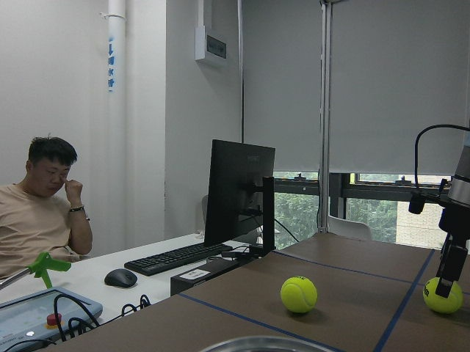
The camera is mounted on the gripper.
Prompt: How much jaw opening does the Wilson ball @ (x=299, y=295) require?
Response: 0.067 m.

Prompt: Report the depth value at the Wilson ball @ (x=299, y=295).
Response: 0.628 m.

